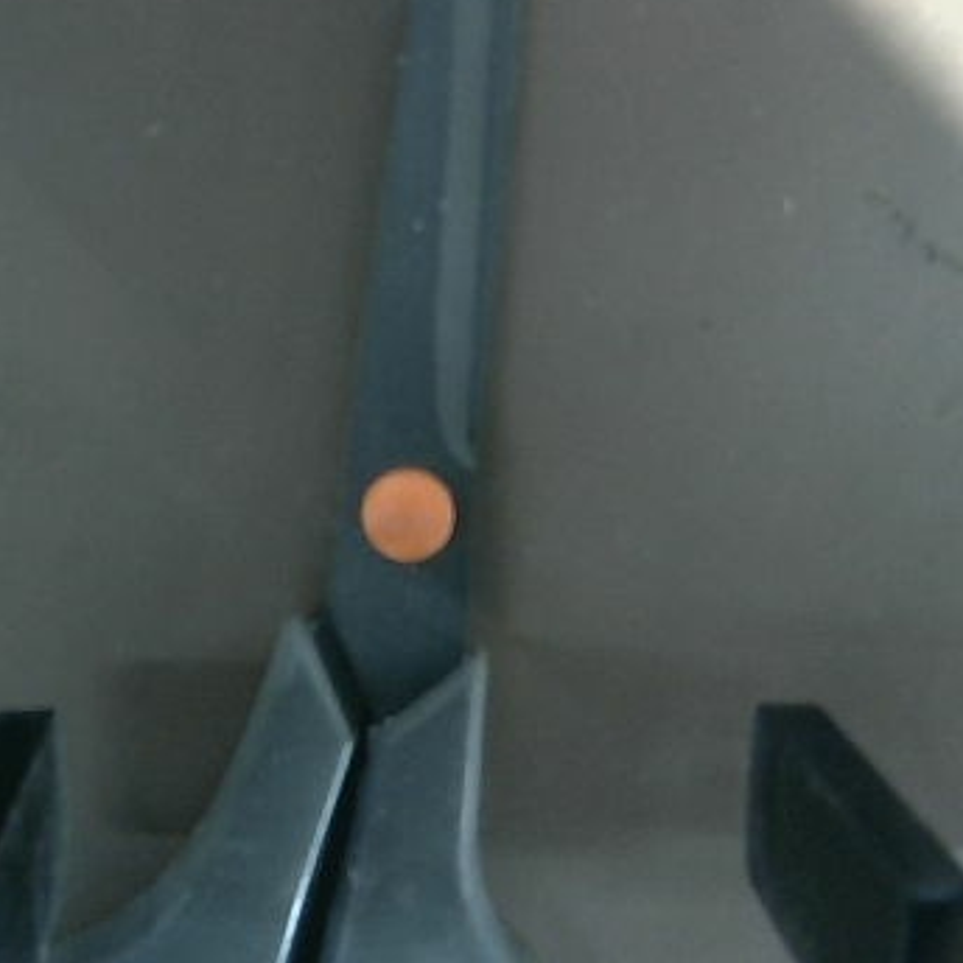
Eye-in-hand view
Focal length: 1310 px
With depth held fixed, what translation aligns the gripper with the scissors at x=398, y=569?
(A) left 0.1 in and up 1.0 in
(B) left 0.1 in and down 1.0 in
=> A
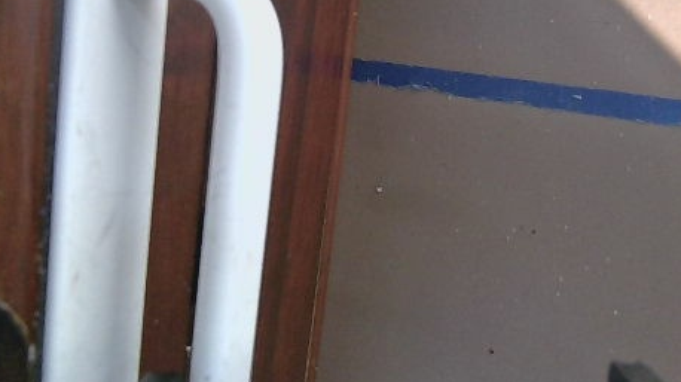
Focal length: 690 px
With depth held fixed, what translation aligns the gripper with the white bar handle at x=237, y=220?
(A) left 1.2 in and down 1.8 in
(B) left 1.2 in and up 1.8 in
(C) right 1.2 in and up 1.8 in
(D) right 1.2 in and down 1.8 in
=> B
